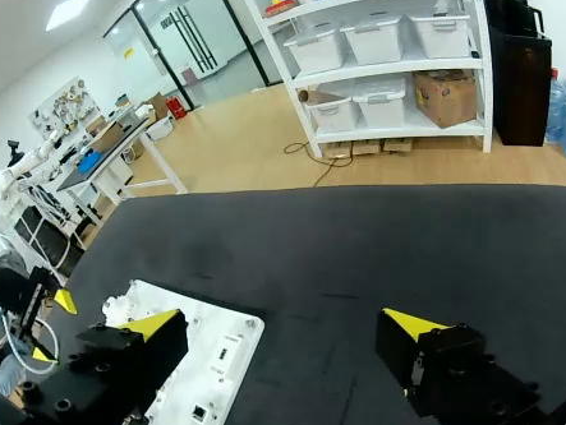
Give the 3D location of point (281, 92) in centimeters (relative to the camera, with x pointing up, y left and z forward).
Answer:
(134.2, 2.3, 281.5)

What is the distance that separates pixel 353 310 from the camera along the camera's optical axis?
0.872 feet

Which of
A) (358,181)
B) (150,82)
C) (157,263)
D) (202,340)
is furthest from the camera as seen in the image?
(150,82)

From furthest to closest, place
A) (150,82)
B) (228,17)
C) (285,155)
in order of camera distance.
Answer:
(150,82) → (228,17) → (285,155)

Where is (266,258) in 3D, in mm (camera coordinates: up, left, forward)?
(-63, 23, 371)

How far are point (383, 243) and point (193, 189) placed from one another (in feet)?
6.448

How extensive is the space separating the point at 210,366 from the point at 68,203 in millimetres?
3623

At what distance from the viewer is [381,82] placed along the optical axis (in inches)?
53.69

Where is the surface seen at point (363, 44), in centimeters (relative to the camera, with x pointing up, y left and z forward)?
(81.7, -37.6, 107.7)

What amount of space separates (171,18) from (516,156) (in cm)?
382.4

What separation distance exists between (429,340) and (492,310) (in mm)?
210

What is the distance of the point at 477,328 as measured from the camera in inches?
7.51

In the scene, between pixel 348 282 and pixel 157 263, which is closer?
pixel 348 282

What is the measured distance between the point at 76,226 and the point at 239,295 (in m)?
3.401

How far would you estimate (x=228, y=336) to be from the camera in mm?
276

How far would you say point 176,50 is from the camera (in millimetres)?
2974

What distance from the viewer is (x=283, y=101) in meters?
2.590

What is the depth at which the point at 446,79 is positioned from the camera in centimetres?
105.5

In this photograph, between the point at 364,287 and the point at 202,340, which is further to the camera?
the point at 202,340

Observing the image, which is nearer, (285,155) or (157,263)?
(157,263)

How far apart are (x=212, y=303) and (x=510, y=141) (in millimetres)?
1647

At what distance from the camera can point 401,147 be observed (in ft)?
4.597

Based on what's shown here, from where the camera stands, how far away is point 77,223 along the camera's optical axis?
2675mm
